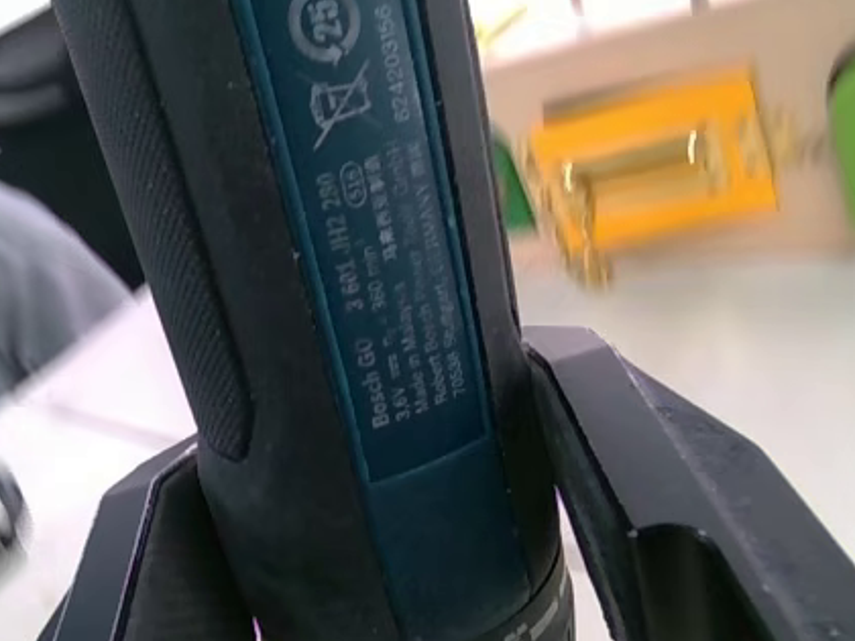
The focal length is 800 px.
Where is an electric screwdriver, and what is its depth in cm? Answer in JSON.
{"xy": [271, 43], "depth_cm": 5.7}
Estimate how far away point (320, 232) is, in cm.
6.2
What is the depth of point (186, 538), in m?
0.08
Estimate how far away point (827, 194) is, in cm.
33.0
